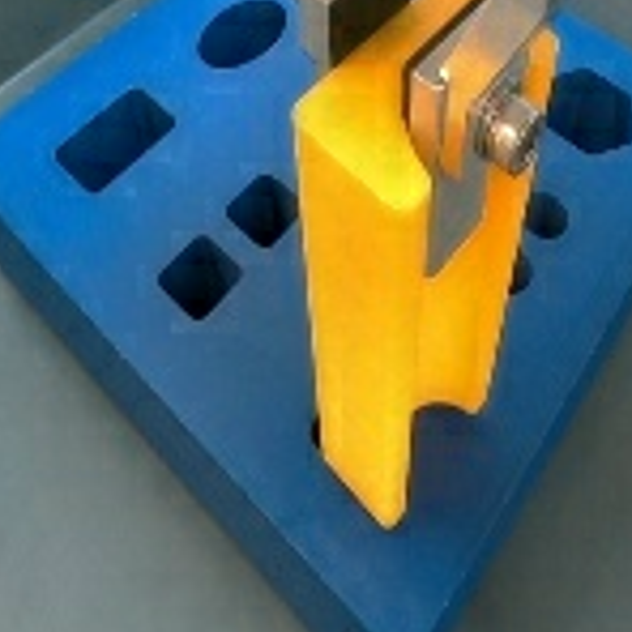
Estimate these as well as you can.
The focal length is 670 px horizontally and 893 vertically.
Question: Depth to point (66, 424), please.
(a) 177 mm
(b) 417 mm
(c) 272 mm
(d) 641 mm
Answer: (c) 272 mm

Question: Distance of point (249, 561) from the lens?
(a) 360 mm
(b) 162 mm
(c) 242 mm
(d) 537 mm
Answer: (c) 242 mm

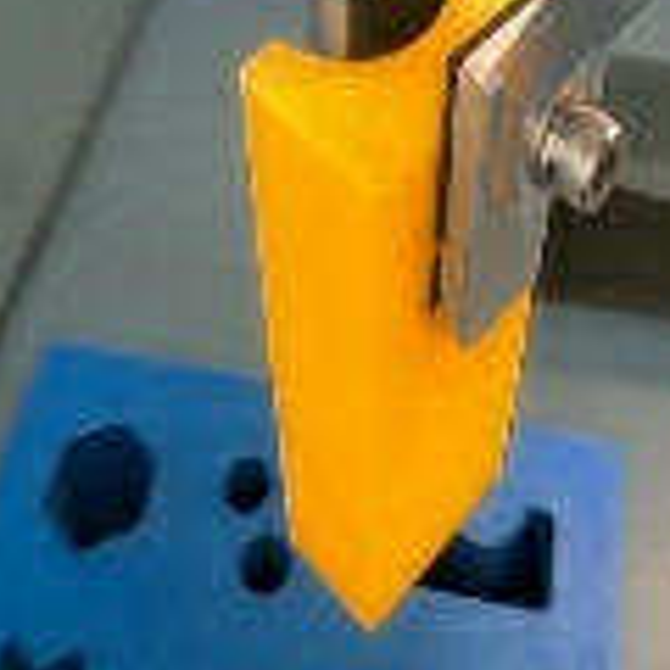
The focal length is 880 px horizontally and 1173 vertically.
Question: Depth to point (170, 404), please.
(a) 729 mm
(b) 1555 mm
(c) 341 mm
(d) 3320 mm
Answer: (c) 341 mm

Question: Distance of point (321, 164) from the lens?
(a) 126 mm
(b) 84 mm
Answer: (a) 126 mm

